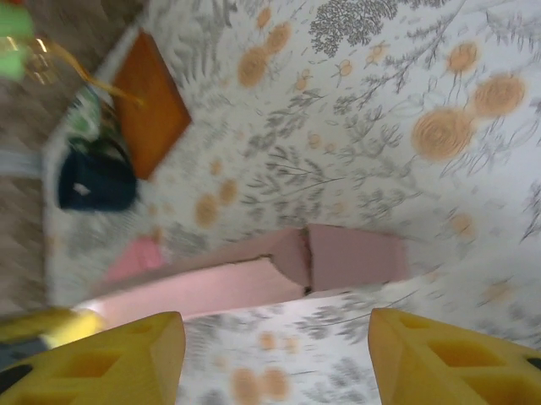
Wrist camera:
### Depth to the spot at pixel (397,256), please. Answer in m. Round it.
Its depth is about 0.23 m.

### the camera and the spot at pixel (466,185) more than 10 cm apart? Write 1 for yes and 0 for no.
1

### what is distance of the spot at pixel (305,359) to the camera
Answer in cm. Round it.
29 cm.

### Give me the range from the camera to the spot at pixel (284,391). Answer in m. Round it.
It's about 0.30 m away.

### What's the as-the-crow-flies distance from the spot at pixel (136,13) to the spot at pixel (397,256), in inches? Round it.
About 23 in apart.

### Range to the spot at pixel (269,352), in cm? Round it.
About 31 cm from the camera.

